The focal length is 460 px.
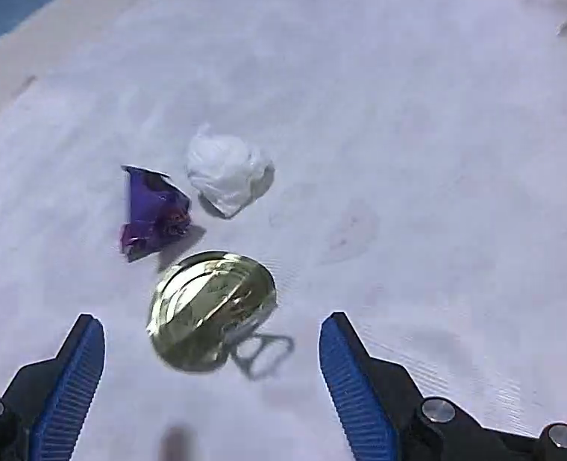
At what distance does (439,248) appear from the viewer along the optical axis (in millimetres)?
188

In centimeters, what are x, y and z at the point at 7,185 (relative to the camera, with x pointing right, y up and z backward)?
(-21.0, 3.4, -30.5)

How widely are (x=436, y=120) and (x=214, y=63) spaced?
20.5 centimetres

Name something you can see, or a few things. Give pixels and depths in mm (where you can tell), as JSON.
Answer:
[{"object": "crumpled purple foil wrapper", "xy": [152, 212], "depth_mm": 206}, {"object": "white fleecy blanket", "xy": [434, 160], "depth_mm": 221}, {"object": "pull ring", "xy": [210, 321]}, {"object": "scrunched white plastic bag", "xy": [229, 171], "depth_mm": 235}]

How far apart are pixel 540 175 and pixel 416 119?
0.257ft

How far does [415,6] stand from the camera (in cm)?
33.3

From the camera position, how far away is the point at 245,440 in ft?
0.494

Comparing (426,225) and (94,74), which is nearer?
(426,225)

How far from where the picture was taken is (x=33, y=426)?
0.069 m

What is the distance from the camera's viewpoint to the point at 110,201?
0.860ft

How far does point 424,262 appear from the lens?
18.6cm

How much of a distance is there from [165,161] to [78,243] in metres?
0.077

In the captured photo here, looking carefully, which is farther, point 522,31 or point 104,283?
point 522,31

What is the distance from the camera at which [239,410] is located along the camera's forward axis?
6.25 inches

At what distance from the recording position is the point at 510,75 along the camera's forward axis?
0.241 meters

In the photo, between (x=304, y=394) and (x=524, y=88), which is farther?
(x=524, y=88)

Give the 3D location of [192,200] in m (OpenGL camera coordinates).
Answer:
(-0.049, 0.016, -0.244)

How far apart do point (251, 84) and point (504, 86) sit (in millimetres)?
179
